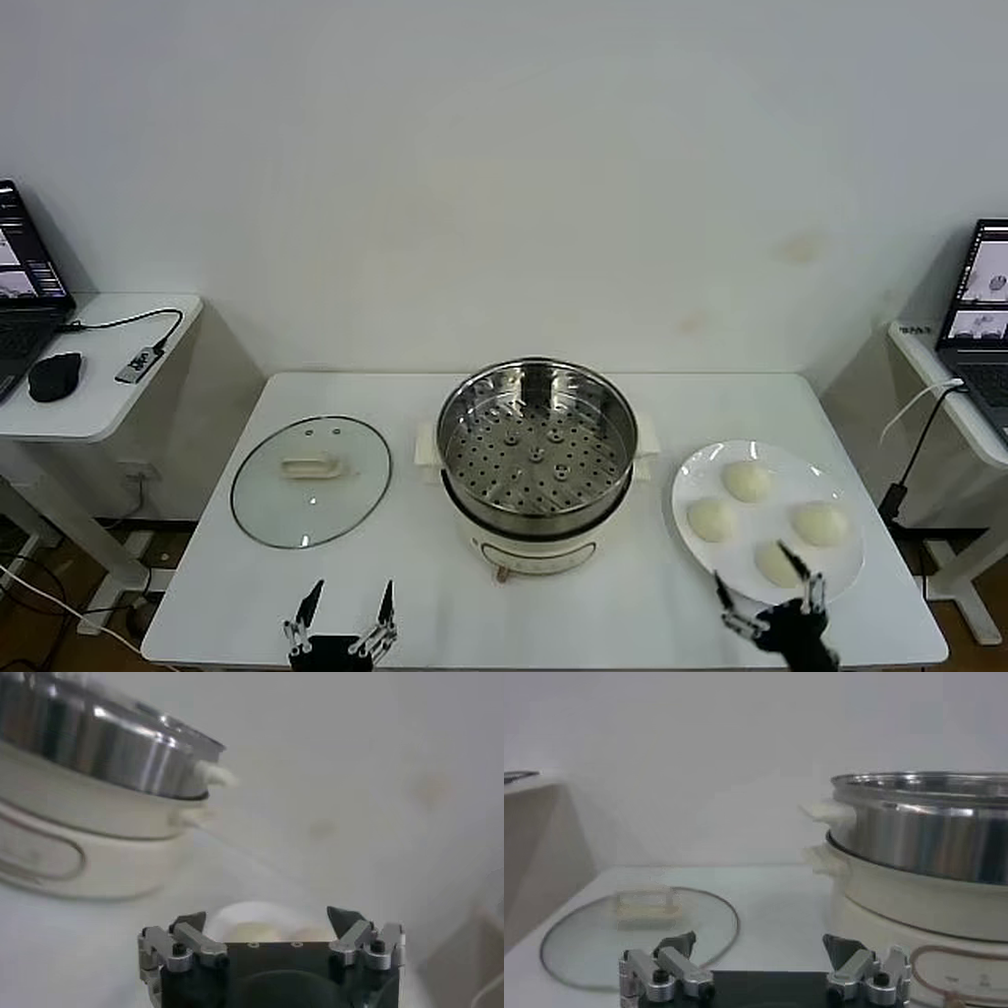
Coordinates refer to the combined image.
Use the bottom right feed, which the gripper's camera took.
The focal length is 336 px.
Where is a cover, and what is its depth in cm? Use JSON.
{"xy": [641, 931], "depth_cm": 49.9}
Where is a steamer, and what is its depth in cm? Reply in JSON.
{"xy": [952, 851], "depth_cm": 28.2}
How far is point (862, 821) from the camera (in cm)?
33.6
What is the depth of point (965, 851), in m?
0.278
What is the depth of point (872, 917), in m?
0.348
